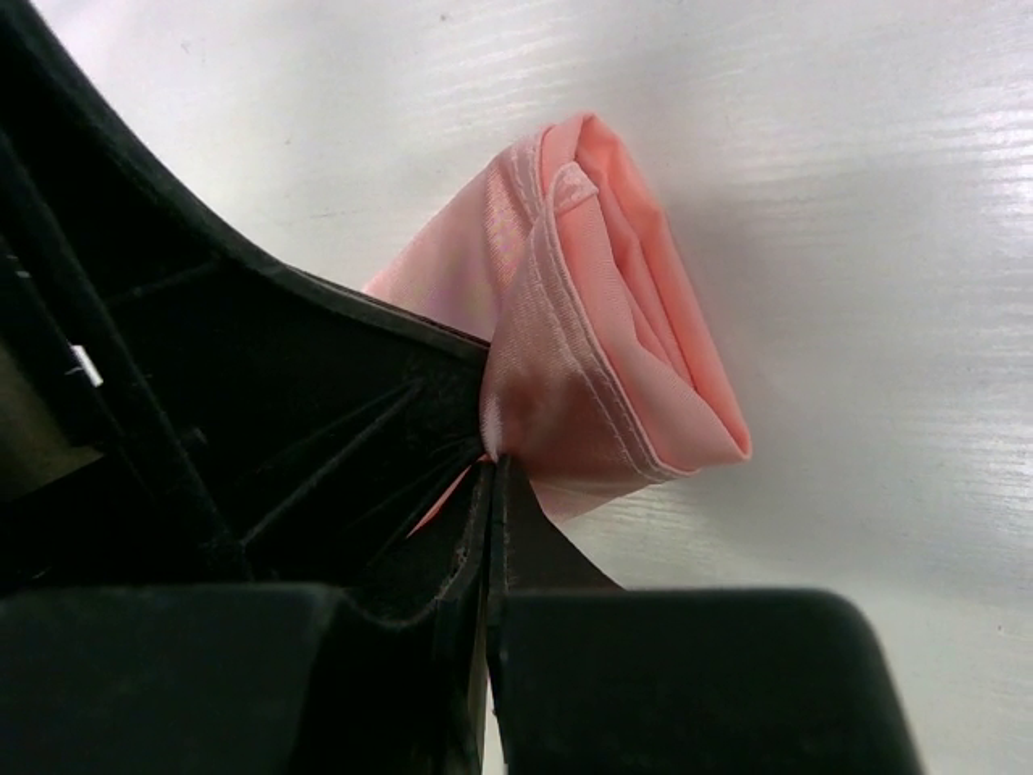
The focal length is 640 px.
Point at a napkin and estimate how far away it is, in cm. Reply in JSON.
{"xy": [606, 323], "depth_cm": 12.7}
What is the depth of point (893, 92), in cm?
12.1
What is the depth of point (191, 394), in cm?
8.8
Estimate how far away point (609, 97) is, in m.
0.15
